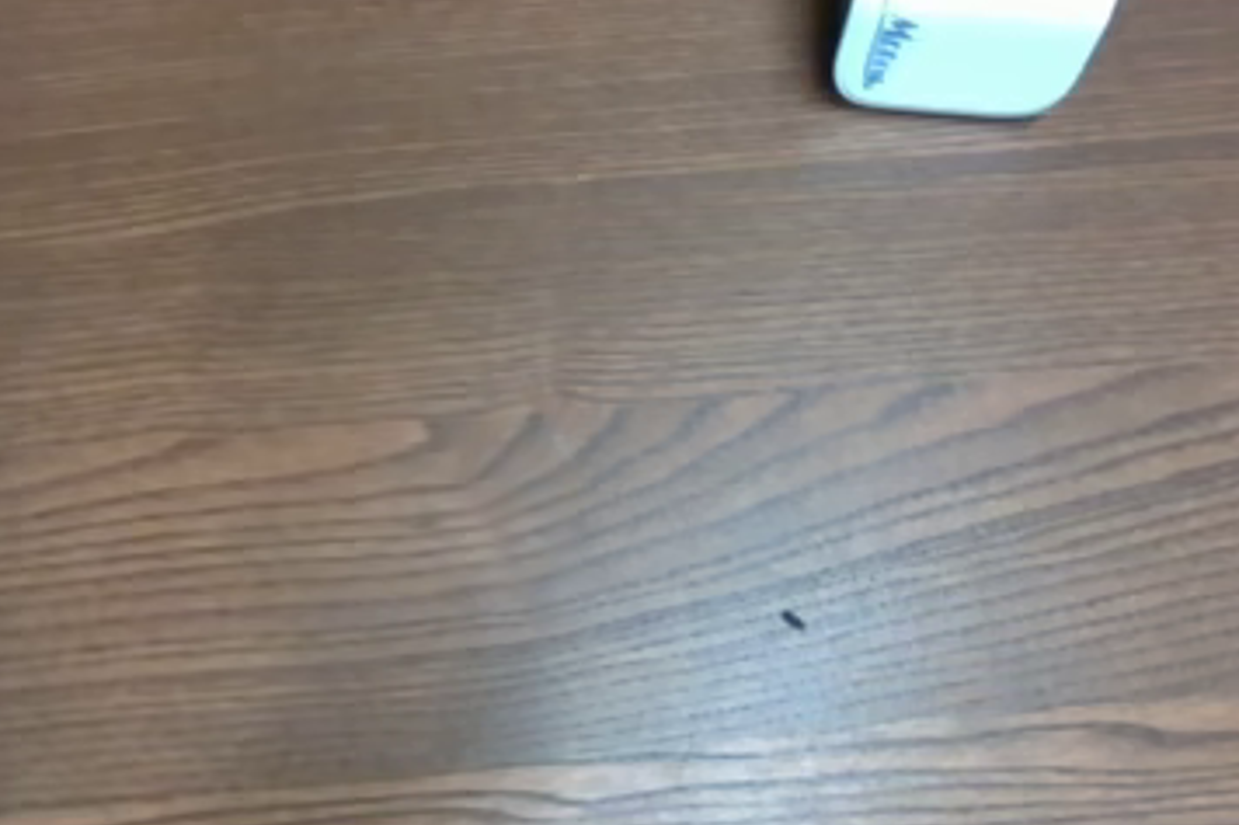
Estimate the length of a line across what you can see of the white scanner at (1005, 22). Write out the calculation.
Real size: about 8.9 cm
Edges: (843, 22), (1108, 22)
Apparent size = 1108 - 843 = 265 px
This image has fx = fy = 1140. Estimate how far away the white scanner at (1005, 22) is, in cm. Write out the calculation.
Distance from the camera = focal length * real size / apparent size = 1140 * 8.9 / 265 = 38.3 cm
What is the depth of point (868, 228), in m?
0.42
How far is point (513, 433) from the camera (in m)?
0.40
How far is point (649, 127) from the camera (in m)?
0.43
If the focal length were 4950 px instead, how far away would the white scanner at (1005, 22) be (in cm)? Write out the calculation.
Distance from the camera = focal length * real size / apparent size = 4950 * 8.9 / 265 = 166.2 cm
